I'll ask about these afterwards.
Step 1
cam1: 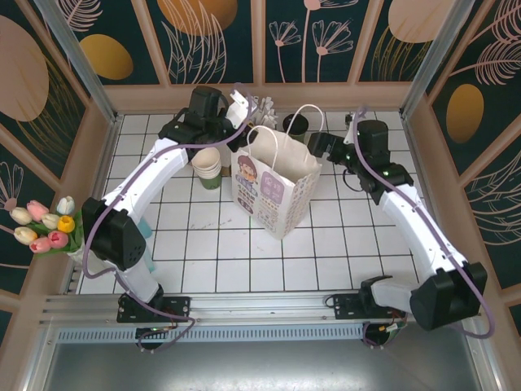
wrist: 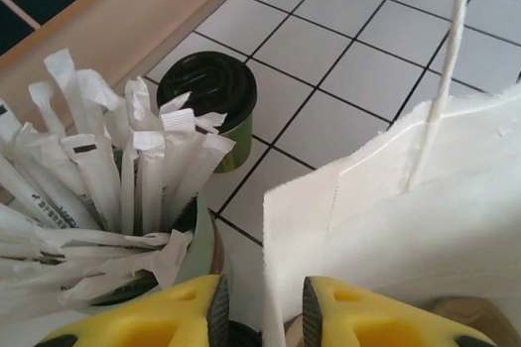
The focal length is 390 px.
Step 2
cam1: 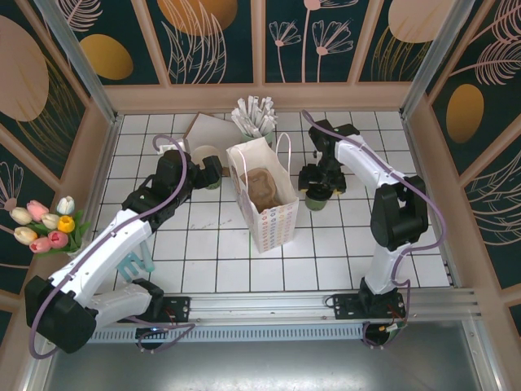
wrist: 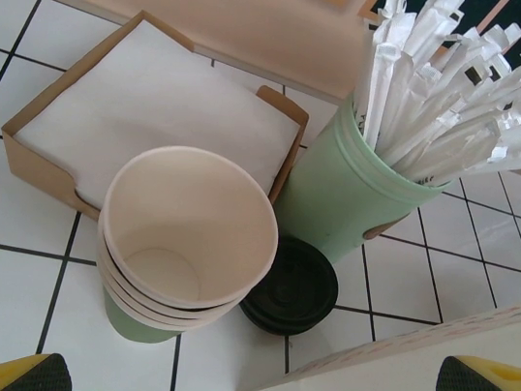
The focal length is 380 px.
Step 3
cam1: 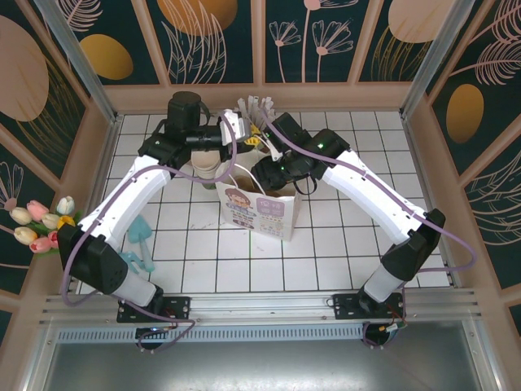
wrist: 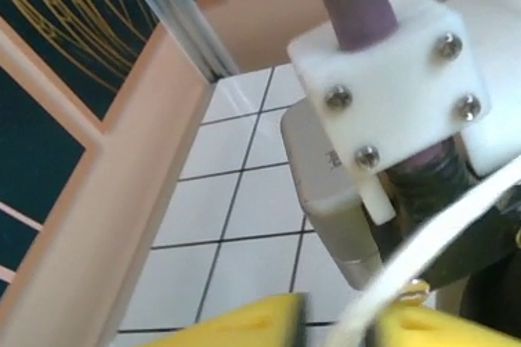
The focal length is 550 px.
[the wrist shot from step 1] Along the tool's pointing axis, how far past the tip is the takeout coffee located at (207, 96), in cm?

24.6

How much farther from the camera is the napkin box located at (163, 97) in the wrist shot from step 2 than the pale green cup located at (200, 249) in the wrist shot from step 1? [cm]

12.5

